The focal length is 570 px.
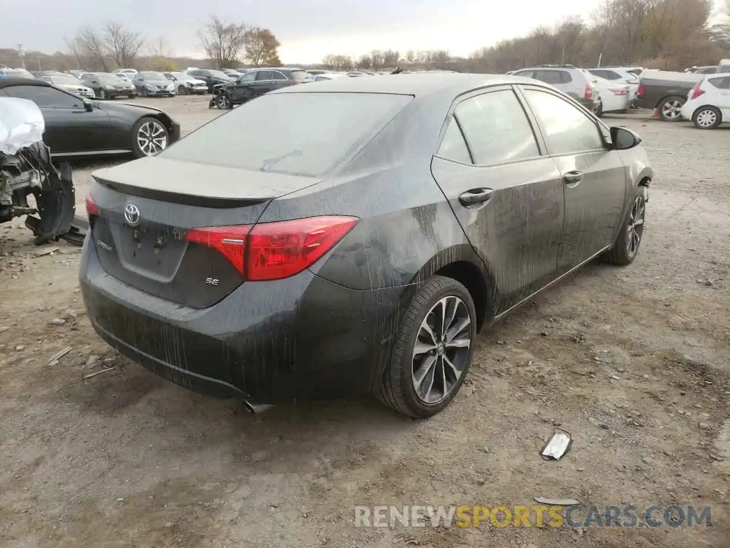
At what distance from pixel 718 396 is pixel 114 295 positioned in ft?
10.0

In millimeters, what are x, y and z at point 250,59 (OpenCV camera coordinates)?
(-15182, -28433, 76125)

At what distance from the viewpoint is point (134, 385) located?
314 centimetres

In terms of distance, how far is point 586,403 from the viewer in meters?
2.96

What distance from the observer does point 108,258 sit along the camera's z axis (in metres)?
2.66

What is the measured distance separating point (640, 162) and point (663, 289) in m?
1.06

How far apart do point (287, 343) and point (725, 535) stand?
179cm

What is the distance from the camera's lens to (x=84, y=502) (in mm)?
2318

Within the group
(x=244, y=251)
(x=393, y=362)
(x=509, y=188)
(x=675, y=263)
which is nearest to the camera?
(x=244, y=251)

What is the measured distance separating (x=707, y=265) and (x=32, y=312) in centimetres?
543

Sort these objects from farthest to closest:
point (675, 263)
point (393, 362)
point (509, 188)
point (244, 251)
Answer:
point (675, 263)
point (509, 188)
point (393, 362)
point (244, 251)

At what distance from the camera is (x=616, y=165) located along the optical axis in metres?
4.24

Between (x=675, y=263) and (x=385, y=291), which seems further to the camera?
(x=675, y=263)

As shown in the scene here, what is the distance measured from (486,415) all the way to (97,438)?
74.2 inches

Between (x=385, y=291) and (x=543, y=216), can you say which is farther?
(x=543, y=216)

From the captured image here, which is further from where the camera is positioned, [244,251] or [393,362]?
[393,362]

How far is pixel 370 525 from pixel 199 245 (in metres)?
1.26

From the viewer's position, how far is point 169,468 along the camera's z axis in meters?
2.51

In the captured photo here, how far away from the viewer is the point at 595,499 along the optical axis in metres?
2.31

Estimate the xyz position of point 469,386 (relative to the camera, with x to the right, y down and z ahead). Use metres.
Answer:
(0.57, 0.61, 3.12)

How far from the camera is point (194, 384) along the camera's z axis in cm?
231

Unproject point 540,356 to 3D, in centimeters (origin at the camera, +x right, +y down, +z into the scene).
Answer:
(106, 50, 345)

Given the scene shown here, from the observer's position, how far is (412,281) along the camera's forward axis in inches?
96.3
